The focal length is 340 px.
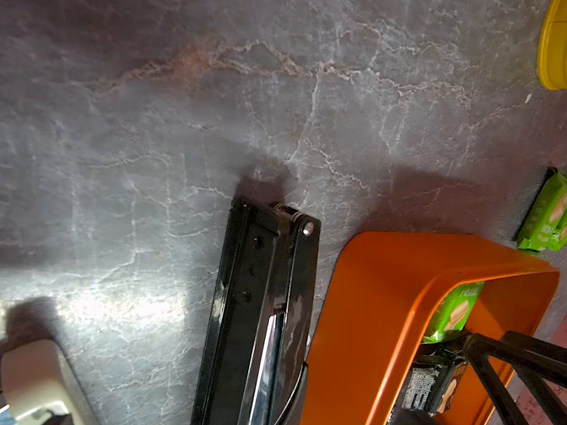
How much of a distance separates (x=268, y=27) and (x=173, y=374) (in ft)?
0.514

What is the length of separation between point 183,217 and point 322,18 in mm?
100

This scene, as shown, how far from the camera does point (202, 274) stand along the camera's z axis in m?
0.156

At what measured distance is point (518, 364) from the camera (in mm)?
227

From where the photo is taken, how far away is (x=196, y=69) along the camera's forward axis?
0.127m

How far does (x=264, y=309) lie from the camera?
5.86 inches

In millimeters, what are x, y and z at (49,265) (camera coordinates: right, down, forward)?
(-87, 18, 113)

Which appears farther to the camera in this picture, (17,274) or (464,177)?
(464,177)

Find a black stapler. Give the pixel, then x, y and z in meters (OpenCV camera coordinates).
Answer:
[259, 335], at (-0.012, 0.053, 0.152)

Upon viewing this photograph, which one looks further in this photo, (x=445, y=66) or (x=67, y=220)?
(x=445, y=66)

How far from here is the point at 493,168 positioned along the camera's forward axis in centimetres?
29.5

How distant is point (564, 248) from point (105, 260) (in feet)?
1.824

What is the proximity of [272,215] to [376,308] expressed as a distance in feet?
0.290

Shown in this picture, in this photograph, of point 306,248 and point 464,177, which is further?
point 464,177

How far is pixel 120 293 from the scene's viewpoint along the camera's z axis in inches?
5.22

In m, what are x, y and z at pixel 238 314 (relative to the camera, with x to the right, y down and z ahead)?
(-0.022, 0.045, 0.155)

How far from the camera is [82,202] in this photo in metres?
0.114

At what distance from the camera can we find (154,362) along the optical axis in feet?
0.503

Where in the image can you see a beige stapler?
[50,407]
